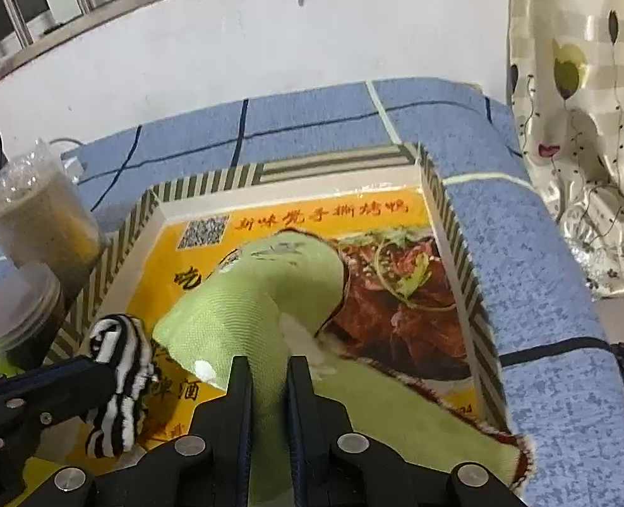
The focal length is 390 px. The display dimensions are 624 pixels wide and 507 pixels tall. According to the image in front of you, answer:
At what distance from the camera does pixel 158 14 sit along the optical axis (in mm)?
441

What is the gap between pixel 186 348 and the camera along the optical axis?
0.127m

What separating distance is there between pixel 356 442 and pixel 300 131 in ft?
1.237

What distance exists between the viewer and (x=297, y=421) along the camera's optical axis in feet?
0.289

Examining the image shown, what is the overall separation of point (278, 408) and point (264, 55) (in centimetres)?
49.6

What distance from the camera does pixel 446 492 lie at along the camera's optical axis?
68mm

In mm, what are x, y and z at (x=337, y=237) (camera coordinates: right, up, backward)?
(17, 11, -259)

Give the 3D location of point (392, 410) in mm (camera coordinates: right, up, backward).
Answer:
(27, -50, -117)

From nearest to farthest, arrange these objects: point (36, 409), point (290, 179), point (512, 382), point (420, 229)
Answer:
point (36, 409), point (512, 382), point (420, 229), point (290, 179)

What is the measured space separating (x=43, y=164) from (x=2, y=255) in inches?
9.93

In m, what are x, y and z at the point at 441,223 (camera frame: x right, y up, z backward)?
(0.082, 0.019, -0.235)

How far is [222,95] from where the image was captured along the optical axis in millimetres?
522

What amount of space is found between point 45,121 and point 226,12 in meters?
0.370

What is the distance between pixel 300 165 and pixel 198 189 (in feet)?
0.285

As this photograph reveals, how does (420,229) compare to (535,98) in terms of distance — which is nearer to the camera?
(420,229)

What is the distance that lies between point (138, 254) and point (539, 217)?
0.304 metres

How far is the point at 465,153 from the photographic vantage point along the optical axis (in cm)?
31.6

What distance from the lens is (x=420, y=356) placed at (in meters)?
0.182

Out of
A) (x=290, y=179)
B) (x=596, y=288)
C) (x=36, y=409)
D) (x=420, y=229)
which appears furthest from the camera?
(x=596, y=288)

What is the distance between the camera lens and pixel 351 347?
19.2cm

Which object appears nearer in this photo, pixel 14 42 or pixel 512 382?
pixel 512 382

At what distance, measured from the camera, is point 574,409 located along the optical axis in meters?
0.140

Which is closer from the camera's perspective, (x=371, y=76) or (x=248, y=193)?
(x=248, y=193)
